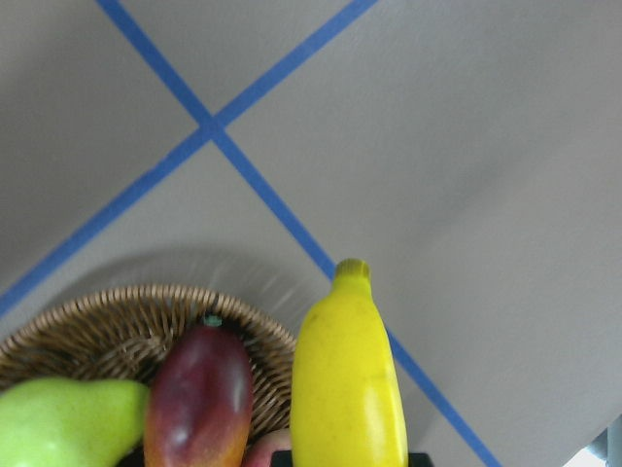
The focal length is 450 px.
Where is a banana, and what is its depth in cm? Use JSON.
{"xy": [346, 413], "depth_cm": 13.4}
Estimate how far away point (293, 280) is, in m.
0.31
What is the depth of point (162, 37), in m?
0.27
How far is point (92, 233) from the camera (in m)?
0.28
